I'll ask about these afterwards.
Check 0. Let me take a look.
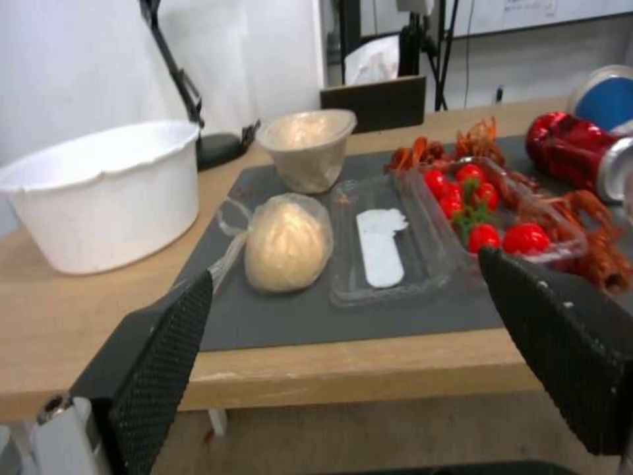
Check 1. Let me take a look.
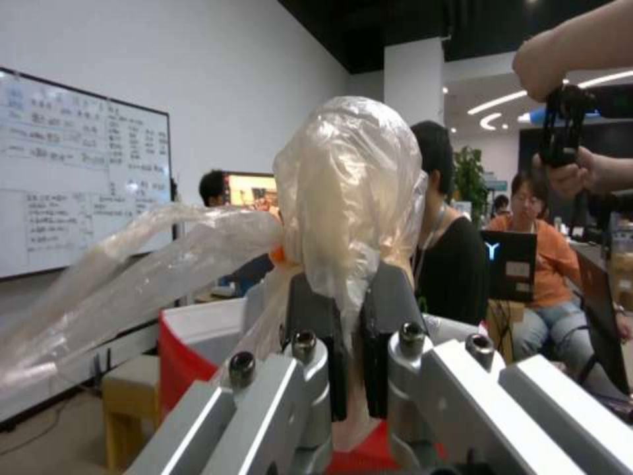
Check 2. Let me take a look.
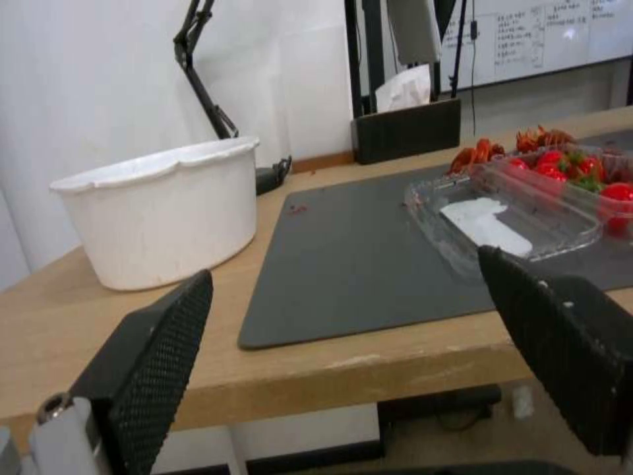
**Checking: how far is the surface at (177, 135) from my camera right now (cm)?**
80.3

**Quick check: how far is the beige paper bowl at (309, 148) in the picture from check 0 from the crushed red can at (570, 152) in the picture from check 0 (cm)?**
31.4

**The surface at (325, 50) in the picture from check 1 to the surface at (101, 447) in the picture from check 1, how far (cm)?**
508.5

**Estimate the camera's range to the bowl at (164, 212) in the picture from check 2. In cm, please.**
30.5

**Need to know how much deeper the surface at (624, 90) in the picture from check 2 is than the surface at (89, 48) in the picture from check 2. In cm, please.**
186.4

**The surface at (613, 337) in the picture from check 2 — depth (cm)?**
6.9

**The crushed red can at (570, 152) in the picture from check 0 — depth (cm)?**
38.1

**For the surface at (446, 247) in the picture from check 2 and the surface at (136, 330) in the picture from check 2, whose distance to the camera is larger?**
surface at (446, 247) in the picture from check 2

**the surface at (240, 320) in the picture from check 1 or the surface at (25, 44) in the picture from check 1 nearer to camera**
surface at (240, 320) in the picture from check 1

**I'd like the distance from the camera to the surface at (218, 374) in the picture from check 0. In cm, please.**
24.0

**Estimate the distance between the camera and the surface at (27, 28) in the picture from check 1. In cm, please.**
190.8

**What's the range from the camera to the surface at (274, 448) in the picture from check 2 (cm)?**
105.0

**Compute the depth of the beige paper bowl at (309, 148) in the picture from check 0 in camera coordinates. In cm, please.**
39.9

